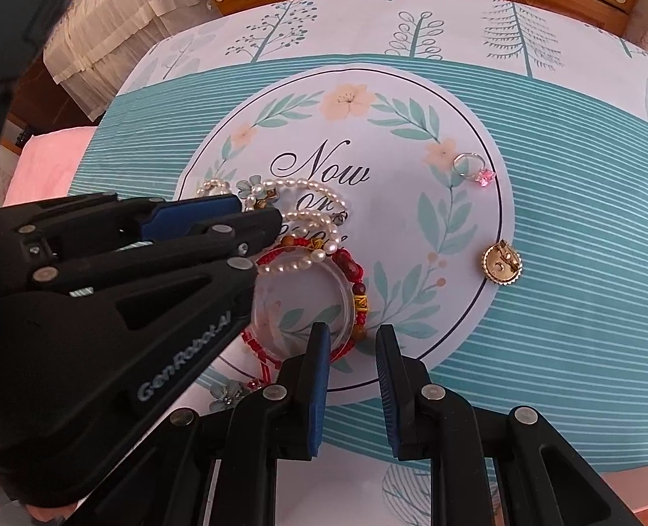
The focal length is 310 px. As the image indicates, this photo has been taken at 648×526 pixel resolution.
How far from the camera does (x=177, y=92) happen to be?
229mm

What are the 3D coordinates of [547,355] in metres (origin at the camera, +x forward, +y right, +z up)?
(0.103, 0.097, -0.041)

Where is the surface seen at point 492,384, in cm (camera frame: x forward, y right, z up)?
(10.8, 7.1, -5.3)

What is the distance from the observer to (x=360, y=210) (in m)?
0.146

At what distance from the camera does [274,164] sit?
169mm

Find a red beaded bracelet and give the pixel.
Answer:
(353, 277)

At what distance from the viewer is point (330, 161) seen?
158 millimetres

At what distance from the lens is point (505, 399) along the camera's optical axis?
10.5 centimetres

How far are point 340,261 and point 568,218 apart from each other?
116mm

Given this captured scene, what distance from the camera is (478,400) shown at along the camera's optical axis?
10.9 centimetres

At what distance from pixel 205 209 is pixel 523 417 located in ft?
0.460

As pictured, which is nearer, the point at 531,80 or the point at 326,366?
the point at 326,366

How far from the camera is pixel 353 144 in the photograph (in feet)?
0.511

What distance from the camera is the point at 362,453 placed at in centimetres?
11.8

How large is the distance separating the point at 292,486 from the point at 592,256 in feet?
0.613

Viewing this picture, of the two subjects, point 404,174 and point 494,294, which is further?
point 404,174

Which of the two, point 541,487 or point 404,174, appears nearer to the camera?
point 541,487

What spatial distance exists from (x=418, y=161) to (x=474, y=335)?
8.9 centimetres

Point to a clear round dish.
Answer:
[303, 307]
